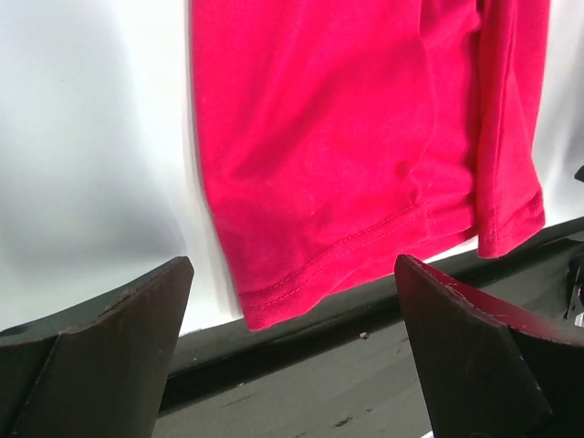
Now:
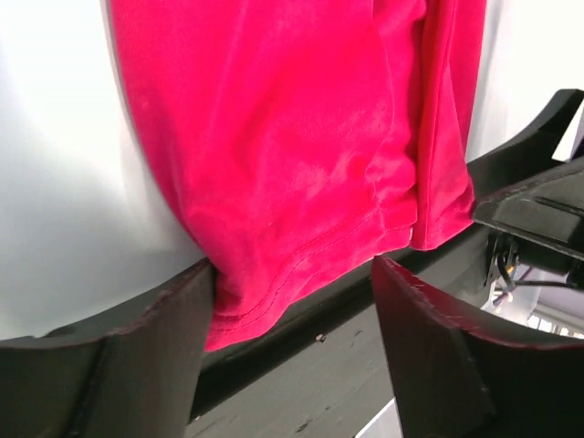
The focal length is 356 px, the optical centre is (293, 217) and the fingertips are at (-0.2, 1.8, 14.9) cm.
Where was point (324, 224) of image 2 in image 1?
[367, 220]
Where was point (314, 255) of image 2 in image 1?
[356, 249]
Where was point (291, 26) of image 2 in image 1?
[343, 35]
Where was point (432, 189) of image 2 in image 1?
[498, 194]
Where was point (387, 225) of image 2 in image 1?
[433, 228]
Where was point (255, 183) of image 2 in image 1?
[298, 174]
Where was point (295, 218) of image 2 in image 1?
[337, 211]
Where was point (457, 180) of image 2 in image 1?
[526, 185]
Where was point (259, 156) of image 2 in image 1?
[302, 150]
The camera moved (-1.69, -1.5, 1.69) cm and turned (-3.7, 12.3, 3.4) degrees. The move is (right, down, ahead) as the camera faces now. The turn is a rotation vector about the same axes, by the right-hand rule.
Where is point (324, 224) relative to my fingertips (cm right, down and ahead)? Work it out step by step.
In image 1: (367, 220)
Lens distortion: small
Without the rotation = (367, 220) rotated by (3.7, -12.3, -3.4) degrees = (289, 195)
Parallax in x = 289 - 324 = -35 px
Pixels from centre = 289 - 293 = -4 px
Depth = (focal length · move right - pixels from centre · move ahead) / parallax = (356 · (-1.69) - (-4) · 1.69) / (-35) = (-601.64 - (-6.76)) / (-35) = -594.88 / (-35) = 17.0 cm
Right of the camera = (x - centre x) · depth / focal length = (324 - 293) · 17.0 / 356 = 1.5 cm
Down from the camera = (y - centre y) · depth / focal length = (224 - 217) · 17.0 / 356 = 0.3 cm
From the fingertips = (right, down, depth) - fingertips = (1.5, 0.3, 17.0) - (-0.2, 1.8, 14.9) = (1.7, -1.5, 2.1) cm
Is that point where the fingertips would close? no
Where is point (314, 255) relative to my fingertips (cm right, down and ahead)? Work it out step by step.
In image 1: (356, 249)
Lens distortion: small
Without the rotation = (356, 249) rotated by (3.7, -12.3, -3.4) degrees = (280, 224)
Parallax in x = 280 - 314 = -34 px
Pixels from centre = 280 - 293 = -13 px
Depth = (focal length · move right - pixels from centre · move ahead) / parallax = (356 · (-1.69) - (-13) · 1.69) / (-34) = (-601.64 - (-21.97)) / (-34) = -579.67 / (-34) = 17.0 cm
Right of the camera = (x - centre x) · depth / focal length = (314 - 293) · 17.0 / 356 = 1.0 cm
Down from the camera = (y - centre y) · depth / focal length = (255 - 217) · 17.0 / 356 = 1.8 cm
From the fingertips = (right, down, depth) - fingertips = (1.0, 1.8, 17.0) - (-0.2, 1.8, 14.9) = (1.2, 0.0, 2.1) cm
Is that point where the fingertips would close? maybe
